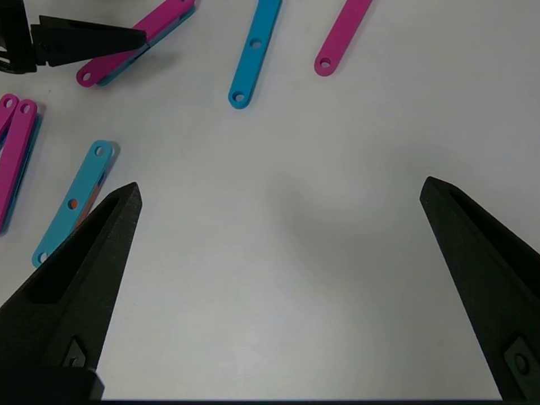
1. From the camera, how far is the spot at pixel 392,184, in centimetres? Just the number.
28.1
2. Is the spot at pixel 208,225 at less than 40 centimeters from the camera? (yes/no)
yes
3. how far away is the spot at pixel 297,55 from the camera in this shot
In centimetres, please. Just the number.
31.3
4. Tell which is farther away: the spot at pixel 520,58 or the spot at pixel 449,219.
spot at pixel 520,58
5. The spot at pixel 464,98 is how far from the camera, in centimetres? Just the number.
28.8
6. From the camera, how far is the spot at pixel 98,192, in centimetres? Just the number.
30.8
